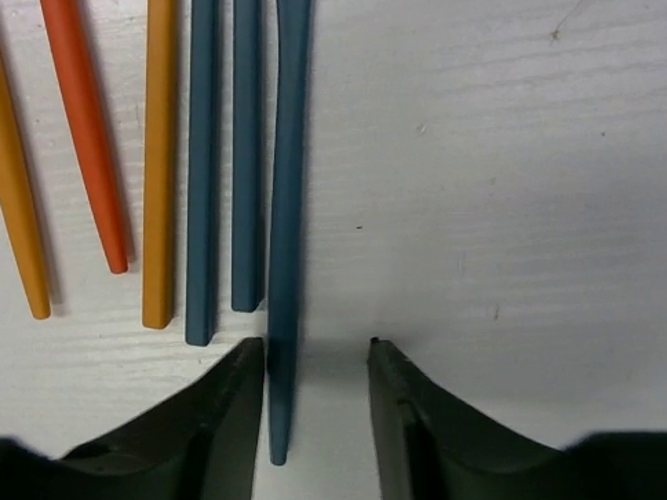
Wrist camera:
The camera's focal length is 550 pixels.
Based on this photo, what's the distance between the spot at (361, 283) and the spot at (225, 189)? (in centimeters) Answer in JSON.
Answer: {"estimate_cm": 4}
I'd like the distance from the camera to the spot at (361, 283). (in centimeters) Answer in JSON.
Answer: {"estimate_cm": 14}
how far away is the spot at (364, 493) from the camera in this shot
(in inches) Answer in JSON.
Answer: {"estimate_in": 6}
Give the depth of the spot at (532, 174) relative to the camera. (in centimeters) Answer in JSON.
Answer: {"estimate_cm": 13}
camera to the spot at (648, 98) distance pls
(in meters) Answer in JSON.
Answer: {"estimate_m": 0.13}
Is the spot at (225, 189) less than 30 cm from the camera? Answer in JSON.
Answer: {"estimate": true}
